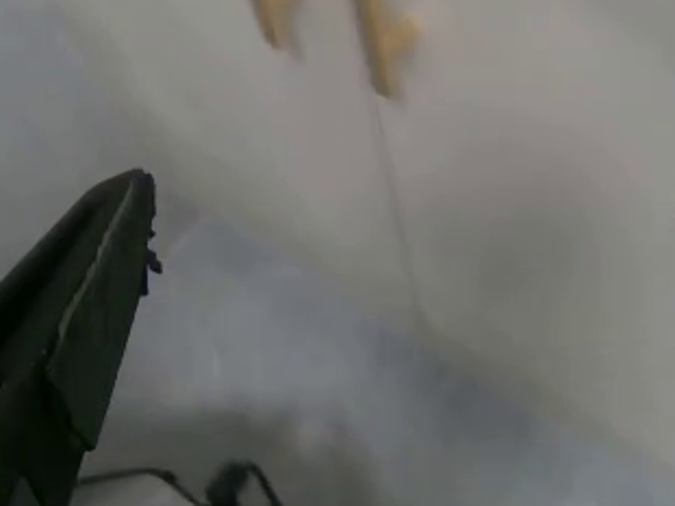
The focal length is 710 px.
The spot at (274, 1) sits 380 mm from the camera.
The distance between the lens and the spot at (298, 324) is 939 mm.
Measured in 3D, the distance from the spot at (274, 1) to the spot at (480, 485) is 593 mm.
The spot at (344, 344) lies at a distance from the spot at (476, 92) of about 622 mm.
Looking through the camera, the spot at (387, 437) is about 838 mm away.
